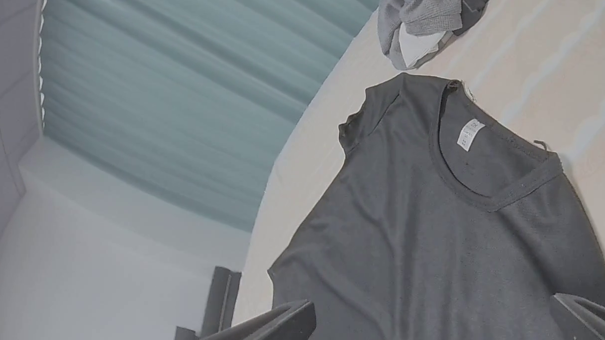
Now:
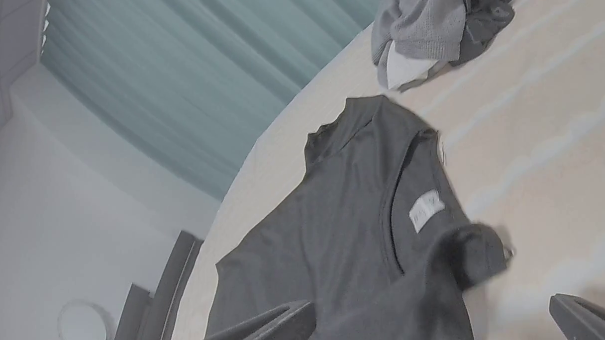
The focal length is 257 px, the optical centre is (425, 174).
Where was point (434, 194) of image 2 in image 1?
[473, 120]
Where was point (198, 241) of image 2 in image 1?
[235, 273]
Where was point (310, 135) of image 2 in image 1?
[341, 126]
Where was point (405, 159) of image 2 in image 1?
[440, 110]
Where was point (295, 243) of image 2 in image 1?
[353, 212]
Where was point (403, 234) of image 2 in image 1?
[456, 159]
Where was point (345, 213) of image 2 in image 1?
[397, 167]
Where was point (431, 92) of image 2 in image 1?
[446, 58]
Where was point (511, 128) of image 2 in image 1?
[519, 60]
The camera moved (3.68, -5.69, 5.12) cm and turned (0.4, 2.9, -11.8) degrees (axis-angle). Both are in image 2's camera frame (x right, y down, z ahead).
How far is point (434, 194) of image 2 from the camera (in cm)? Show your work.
Match in image 1: (473, 120)
Lens distortion: small
Without the rotation = (473, 120) rotated by (-0.4, -2.9, 11.8) degrees = (469, 132)
Parallax in y = 132 - 194 = -62 px
Pixels from centre = 132 - 174 = -42 px
Depth = (focal length × move down - pixels from centre × move ahead) / parallax = (257 × (-5.69) - (-42) × 5.12) / (-62) = (-1462.33 - (-215.04)) / (-62) = -1247.29 / (-62) = 20.1 cm
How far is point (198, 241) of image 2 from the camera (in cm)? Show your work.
Match in image 1: (235, 273)
Lens distortion: too large to triangulate
Depth ≈ 182.5 cm
